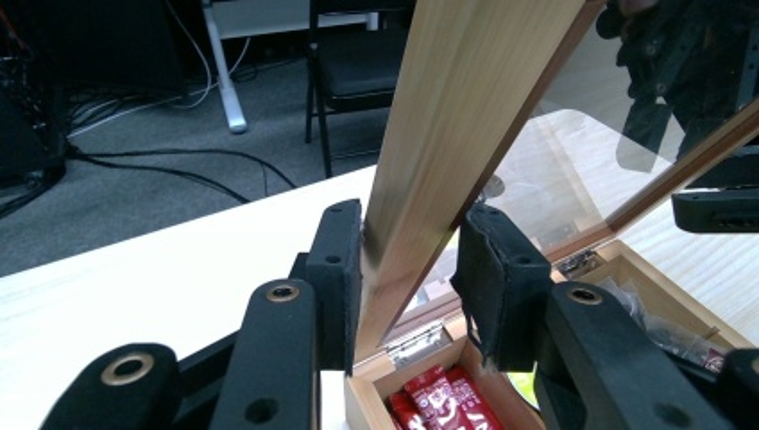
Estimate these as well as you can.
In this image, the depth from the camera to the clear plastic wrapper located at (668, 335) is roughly 9.8 inches.
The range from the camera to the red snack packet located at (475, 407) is 9.0 inches.
